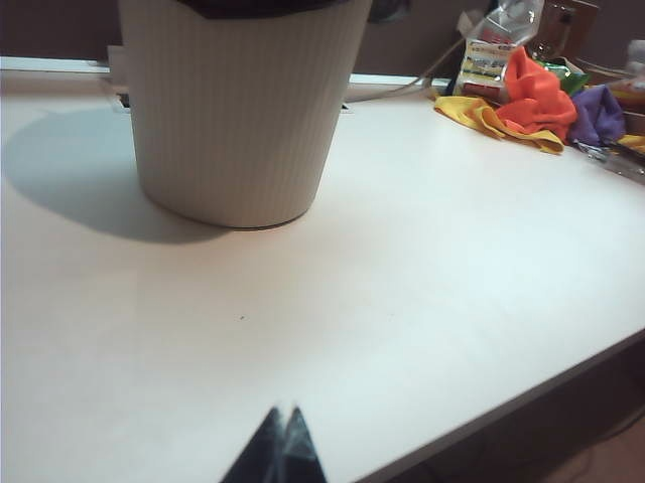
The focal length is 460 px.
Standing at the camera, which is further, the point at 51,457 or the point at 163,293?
the point at 163,293

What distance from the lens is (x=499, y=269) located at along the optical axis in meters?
0.486

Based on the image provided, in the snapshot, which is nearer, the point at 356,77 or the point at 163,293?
the point at 163,293

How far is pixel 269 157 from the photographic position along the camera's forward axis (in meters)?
0.403

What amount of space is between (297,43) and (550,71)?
77.7cm

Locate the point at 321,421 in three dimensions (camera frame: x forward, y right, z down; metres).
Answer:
(0.292, -0.006, 0.114)

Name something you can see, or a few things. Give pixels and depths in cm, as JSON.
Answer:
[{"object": "cloths", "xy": [524, 97], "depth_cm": 88.8}]

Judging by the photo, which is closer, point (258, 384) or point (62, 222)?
point (258, 384)

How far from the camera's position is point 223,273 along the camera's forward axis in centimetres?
39.0

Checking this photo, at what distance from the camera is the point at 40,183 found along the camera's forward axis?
44.2cm

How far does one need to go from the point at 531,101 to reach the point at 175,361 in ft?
2.725

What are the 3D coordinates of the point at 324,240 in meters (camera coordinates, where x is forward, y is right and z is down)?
(0.461, -0.007, -0.002)

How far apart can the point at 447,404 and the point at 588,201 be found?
0.508 m

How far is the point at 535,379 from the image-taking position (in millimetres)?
360

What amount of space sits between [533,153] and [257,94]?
0.629 metres

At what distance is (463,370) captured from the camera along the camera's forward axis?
354 millimetres

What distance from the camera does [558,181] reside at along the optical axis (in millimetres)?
734

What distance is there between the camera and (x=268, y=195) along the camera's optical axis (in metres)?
0.431
